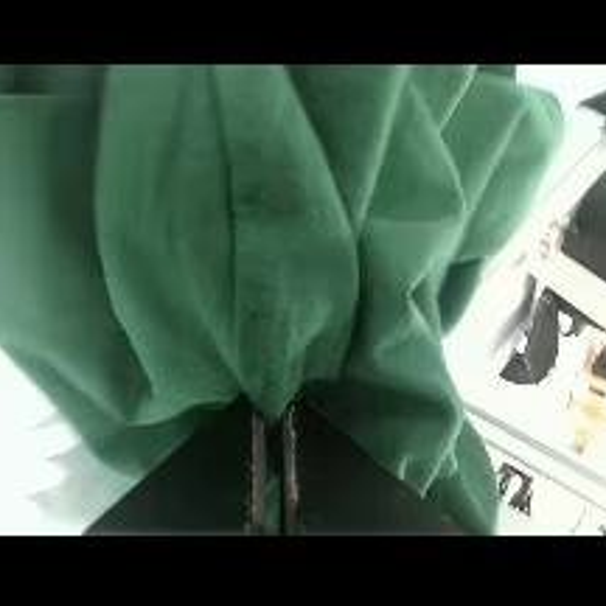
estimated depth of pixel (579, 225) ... 604 mm
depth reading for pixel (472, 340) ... 558 mm
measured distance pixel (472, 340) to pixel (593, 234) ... 147 mm
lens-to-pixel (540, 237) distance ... 573 mm
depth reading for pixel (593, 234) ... 590 mm
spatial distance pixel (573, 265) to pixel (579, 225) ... 47 mm
